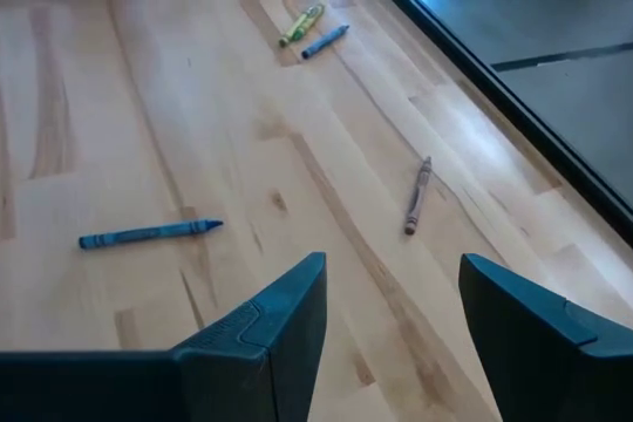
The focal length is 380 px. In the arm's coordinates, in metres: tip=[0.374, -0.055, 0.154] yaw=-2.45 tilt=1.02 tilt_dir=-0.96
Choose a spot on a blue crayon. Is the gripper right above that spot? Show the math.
Blue crayon: at (188, 227)
Going straight down, the gripper lands at: (348, 398)
Gap right in the image ≈ -0.122 m
Gap up in the image ≈ 0.107 m
Image right, in the arm's axes = (cos(yaw), sin(yaw)) = (cos(-2.45), sin(-2.45)) = (-0.770, -0.638)
Image up, in the arm's axes = (-sin(yaw), cos(yaw)) = (0.638, -0.770)
Move = gap right * image right + gap up * image up = -0.122 * (-0.770, -0.638) + 0.107 * (0.638, -0.770) = (0.162, -0.005) m
Target = tip + move = (0.374, -0.055) + (0.162, -0.005) = (0.536, -0.060) m
Distance to move = sqrt(0.162^2 + (-0.005)^2) = 0.162 m
Lined up (within 0.02 m)? 0.162 >= 0.02, so no
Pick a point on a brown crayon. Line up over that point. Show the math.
Brown crayon: at (424, 174)
Going straight down, the gripper lands at: (348, 398)
Gap right in the image ≈ 0.064 m
Gap up in the image ≈ 0.192 m
Image right, in the arm's axes = (cos(yaw), sin(yaw)) = (cos(-2.45), sin(-2.45)) = (-0.770, -0.638)
Image up, in the arm's axes = (-sin(yaw), cos(yaw)) = (0.638, -0.770)
Move = gap right * image right + gap up * image up = 0.064 * (-0.770, -0.638) + 0.192 * (0.638, -0.770) = (0.073, -0.189) m
Target = tip + move = (0.374, -0.055) + (0.073, -0.189) = (0.447, -0.244) m
Distance to move = sqrt(0.073^2 + (-0.189)^2) = 0.203 m
Lined up already (within 0.02 m)? 0.203 >= 0.02, so no
